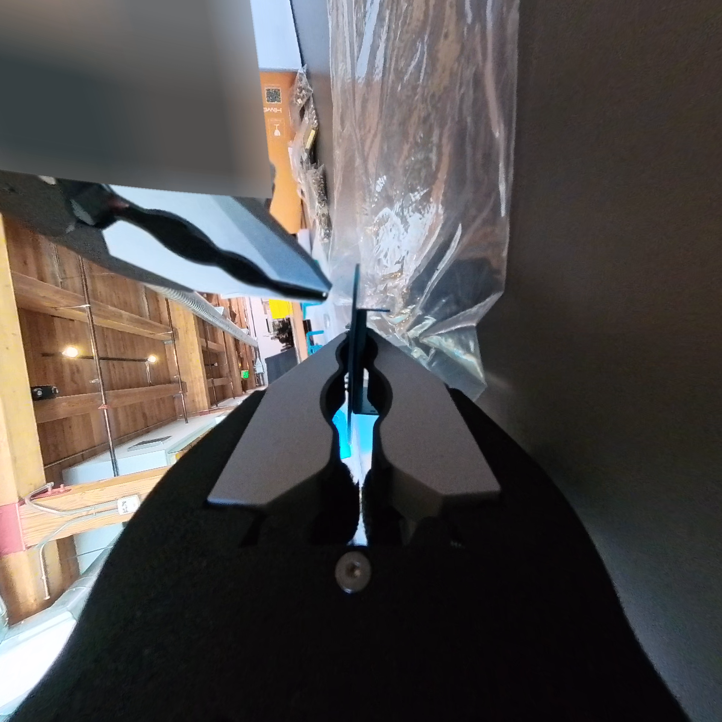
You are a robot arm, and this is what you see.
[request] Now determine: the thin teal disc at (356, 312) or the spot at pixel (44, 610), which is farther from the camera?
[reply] the spot at pixel (44, 610)
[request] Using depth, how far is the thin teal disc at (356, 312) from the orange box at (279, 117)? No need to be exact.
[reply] 36 cm
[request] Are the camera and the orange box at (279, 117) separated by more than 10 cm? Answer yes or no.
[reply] yes
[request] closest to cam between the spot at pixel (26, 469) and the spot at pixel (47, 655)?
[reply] the spot at pixel (47, 655)
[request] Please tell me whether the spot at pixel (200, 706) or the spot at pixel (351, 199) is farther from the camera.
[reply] the spot at pixel (351, 199)
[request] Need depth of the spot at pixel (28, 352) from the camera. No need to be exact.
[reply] 324 cm
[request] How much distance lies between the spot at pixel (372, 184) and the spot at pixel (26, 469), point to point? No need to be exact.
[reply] 330 cm
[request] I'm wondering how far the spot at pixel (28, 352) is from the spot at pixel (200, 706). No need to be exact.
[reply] 478 cm
